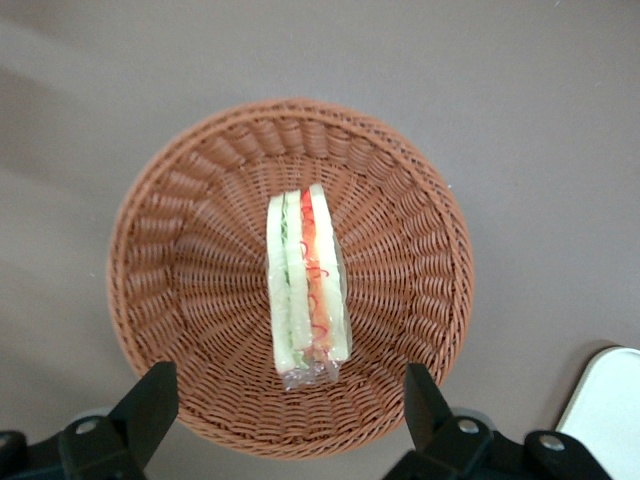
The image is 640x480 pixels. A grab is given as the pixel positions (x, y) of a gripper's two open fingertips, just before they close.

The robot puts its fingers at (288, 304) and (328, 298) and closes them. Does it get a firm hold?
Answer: No

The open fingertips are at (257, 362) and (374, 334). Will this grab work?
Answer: Yes

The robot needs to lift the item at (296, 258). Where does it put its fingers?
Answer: [[258, 308], [358, 294]]

